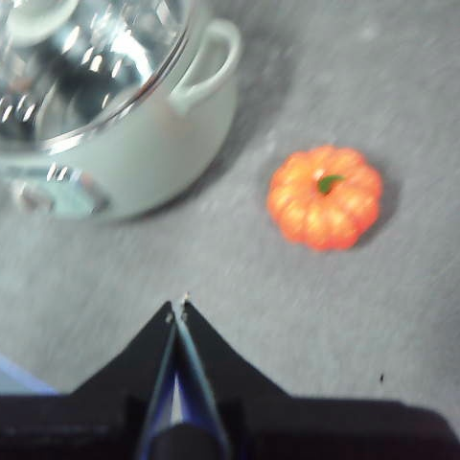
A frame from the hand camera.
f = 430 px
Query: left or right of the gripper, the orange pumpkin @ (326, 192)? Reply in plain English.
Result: In the photo, the orange pumpkin @ (326, 192) is found to the right of the gripper.
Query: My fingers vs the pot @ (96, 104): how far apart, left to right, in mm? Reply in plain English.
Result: Centering the tool tip on the pot @ (96, 104) calls for a sideways translation of 92 mm to the left.
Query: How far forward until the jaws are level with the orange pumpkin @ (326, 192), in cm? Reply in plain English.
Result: Counting only the direction the gripper points, the orange pumpkin @ (326, 192) is ahead of the jaw tips by 19.2 cm.
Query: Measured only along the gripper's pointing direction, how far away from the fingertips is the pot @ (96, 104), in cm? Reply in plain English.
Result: The gripper's remaining advance to be level with the pot @ (96, 104) is 40.1 cm.
